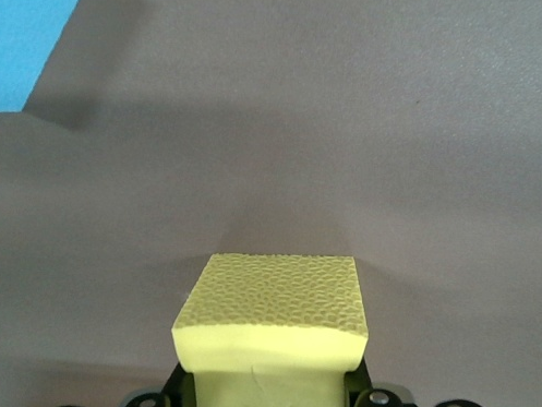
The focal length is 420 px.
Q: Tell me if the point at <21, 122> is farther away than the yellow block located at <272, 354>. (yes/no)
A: yes
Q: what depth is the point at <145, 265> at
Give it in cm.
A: 18.9 cm
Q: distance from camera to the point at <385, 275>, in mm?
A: 180 mm
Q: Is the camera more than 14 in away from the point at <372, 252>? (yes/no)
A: no
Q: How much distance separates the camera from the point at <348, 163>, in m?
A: 0.170 m
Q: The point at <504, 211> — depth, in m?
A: 0.168 m
